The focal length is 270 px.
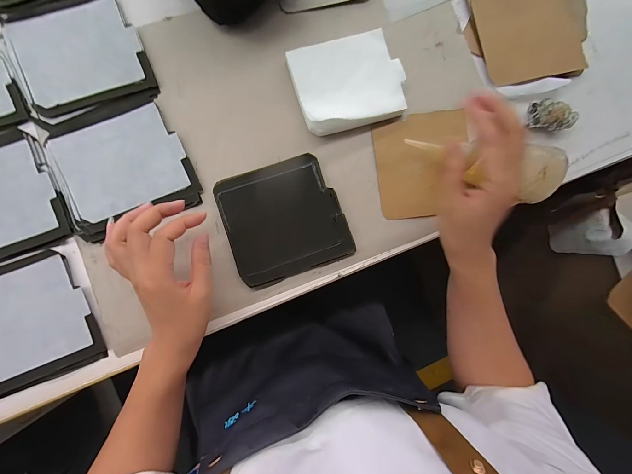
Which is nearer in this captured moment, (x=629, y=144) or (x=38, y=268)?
(x=38, y=268)

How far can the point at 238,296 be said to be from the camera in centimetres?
32.8

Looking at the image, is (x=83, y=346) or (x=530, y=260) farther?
(x=530, y=260)

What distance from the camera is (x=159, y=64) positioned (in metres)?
0.332

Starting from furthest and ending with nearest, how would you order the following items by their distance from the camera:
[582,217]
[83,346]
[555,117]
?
[582,217] > [555,117] > [83,346]

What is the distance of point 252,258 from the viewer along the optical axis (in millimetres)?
326

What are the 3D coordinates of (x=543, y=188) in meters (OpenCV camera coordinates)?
(0.257, -0.054, 0.309)

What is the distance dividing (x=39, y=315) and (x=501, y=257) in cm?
74.4

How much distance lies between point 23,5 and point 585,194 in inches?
30.62

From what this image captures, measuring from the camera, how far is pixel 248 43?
0.347m

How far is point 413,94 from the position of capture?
14.10 inches

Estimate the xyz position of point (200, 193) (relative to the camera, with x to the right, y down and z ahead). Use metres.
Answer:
(-0.139, -0.052, 0.329)

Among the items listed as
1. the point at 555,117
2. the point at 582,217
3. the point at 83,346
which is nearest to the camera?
the point at 83,346

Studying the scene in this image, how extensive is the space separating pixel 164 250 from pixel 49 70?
0.901 ft

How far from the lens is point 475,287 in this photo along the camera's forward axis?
0.297 meters

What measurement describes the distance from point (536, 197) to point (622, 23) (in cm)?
39.7

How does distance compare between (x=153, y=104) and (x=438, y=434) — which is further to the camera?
(x=153, y=104)

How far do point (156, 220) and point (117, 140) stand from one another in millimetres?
137

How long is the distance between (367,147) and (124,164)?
0.953 ft

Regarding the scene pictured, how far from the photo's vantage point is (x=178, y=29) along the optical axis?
338mm

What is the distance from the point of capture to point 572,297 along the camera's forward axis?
47.6cm

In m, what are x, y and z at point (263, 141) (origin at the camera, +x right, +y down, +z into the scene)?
(-0.066, -0.120, 0.345)

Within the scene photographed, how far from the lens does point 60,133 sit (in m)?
0.320
